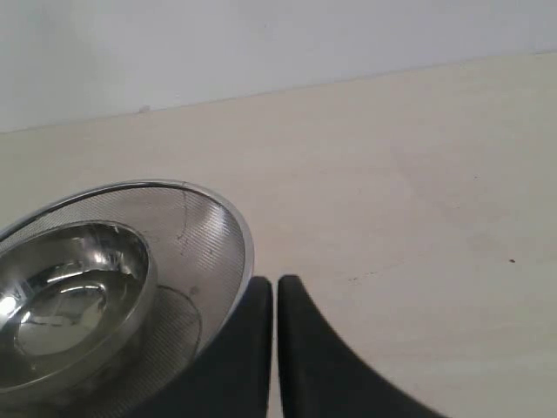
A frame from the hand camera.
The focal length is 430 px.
does the spot at [171, 390] sit further than 10 cm away from the lens -> No
Depth ordering question: the spot at [166, 293] in front of the spot at [517, 305] relative to the camera? -> No
Does the spot at [518, 226] appear closer to the camera than the spot at [536, 111] in this picture? -> Yes
Would you say the spot at [137, 394] is behind the spot at [426, 120], depth-wise, from the camera's view? -> No
